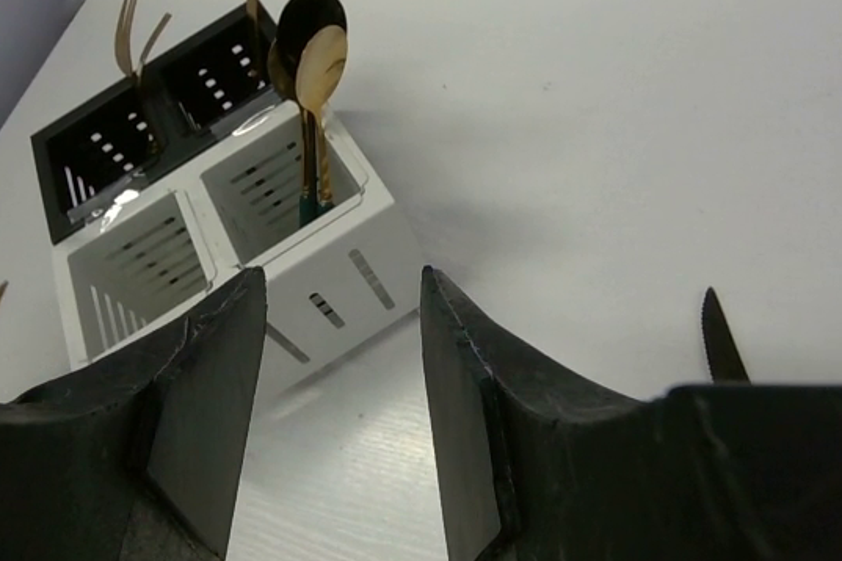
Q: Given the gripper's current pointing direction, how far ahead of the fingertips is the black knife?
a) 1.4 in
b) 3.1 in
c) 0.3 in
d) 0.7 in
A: b
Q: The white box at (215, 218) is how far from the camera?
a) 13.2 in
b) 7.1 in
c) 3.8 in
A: a
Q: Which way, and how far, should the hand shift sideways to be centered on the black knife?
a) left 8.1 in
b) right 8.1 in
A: b
